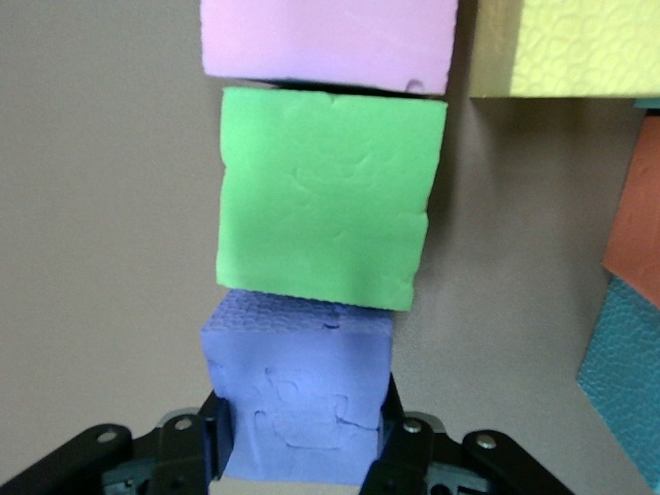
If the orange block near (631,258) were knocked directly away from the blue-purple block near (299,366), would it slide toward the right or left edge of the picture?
right
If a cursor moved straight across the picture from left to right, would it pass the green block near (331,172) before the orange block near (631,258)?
yes
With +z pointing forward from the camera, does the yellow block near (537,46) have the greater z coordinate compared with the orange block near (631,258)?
no
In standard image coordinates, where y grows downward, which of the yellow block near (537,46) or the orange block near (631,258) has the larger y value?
the orange block
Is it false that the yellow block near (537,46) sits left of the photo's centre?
yes
